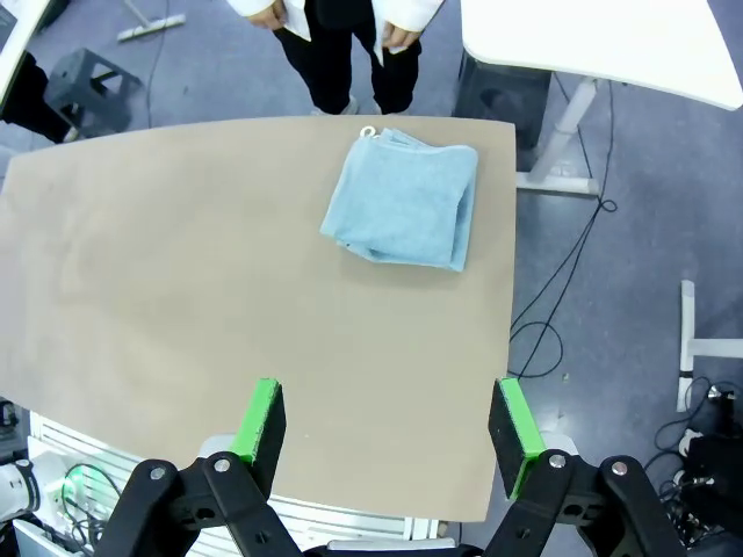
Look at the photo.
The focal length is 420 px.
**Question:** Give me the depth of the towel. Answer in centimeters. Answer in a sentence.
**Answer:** In this image, the depth of the towel is roughly 58.1 cm.

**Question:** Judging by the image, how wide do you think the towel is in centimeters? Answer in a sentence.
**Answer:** Measured across, the towel comes to 19.2 cm.

